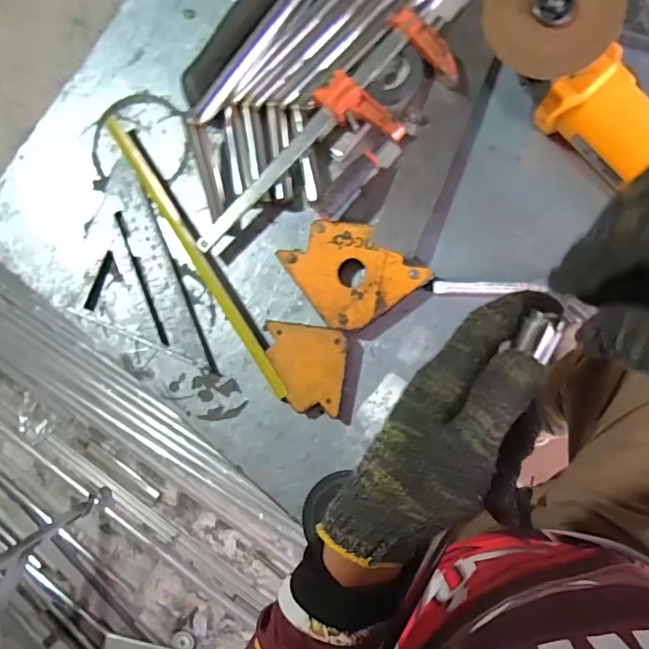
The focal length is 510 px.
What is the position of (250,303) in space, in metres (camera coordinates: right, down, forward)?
(-0.073, -0.018, 0.529)

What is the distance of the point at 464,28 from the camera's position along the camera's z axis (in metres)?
0.513

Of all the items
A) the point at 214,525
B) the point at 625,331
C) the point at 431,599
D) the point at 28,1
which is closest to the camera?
the point at 625,331

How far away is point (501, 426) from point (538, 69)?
0.318 metres

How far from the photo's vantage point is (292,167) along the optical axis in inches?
20.68

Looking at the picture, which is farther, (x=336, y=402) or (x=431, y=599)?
(x=336, y=402)

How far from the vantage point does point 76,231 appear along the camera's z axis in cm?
57.0

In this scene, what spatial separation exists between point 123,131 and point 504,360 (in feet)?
1.575

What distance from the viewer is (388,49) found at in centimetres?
51.2

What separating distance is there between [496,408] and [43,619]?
5.196 ft

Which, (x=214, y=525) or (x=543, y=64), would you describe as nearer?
(x=543, y=64)

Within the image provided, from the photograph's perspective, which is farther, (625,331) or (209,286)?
(209,286)

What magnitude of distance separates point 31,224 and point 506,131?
0.504m

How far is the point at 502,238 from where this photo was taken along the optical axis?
490 mm

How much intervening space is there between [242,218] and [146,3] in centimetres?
25.8

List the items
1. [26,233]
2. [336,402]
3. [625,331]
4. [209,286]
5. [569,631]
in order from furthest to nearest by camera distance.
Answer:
[26,233]
[209,286]
[336,402]
[569,631]
[625,331]

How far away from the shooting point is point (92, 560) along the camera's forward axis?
4.500 feet

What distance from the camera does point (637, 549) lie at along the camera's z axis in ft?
1.425

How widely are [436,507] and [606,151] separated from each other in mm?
352

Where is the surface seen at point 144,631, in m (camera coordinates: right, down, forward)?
(-0.491, 0.840, 1.319)

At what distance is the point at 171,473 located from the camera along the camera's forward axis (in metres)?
1.367

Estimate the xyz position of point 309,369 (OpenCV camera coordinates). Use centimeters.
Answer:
(-1.3, 4.6, 48.8)

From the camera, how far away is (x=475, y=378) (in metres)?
0.267
